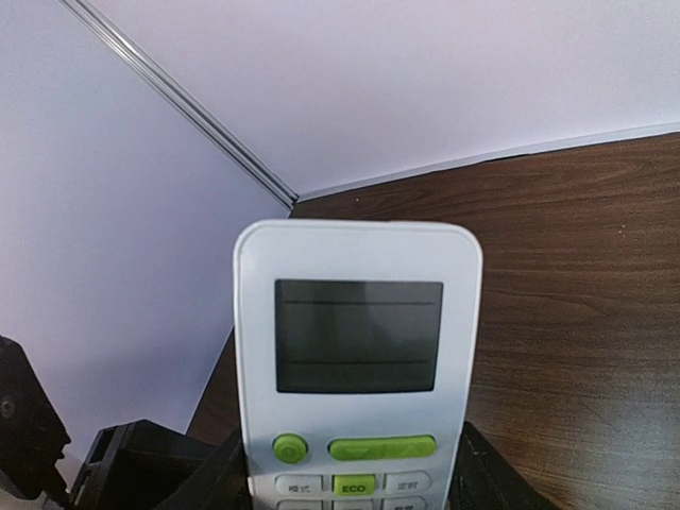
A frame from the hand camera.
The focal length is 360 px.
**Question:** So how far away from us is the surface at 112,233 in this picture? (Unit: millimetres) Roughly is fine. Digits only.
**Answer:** 561

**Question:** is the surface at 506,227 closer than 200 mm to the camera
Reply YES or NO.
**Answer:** NO.

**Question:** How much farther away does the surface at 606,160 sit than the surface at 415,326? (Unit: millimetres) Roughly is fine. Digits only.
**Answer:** 289

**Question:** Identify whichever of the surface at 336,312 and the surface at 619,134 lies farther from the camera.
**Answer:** surface at 619,134

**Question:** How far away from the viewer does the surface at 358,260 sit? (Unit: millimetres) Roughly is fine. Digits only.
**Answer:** 75

